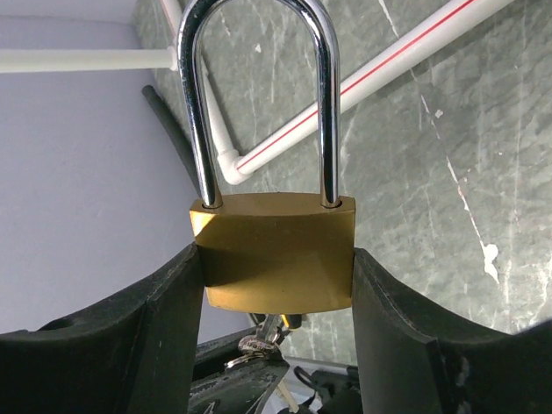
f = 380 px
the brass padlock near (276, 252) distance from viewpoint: 13.5 centimetres
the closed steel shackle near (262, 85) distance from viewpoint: 49.3 centimetres
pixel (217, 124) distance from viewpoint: 57.3 centimetres
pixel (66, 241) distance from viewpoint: 63.8 centimetres
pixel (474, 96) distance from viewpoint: 28.9 centimetres
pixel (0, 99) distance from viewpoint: 63.7 centimetres
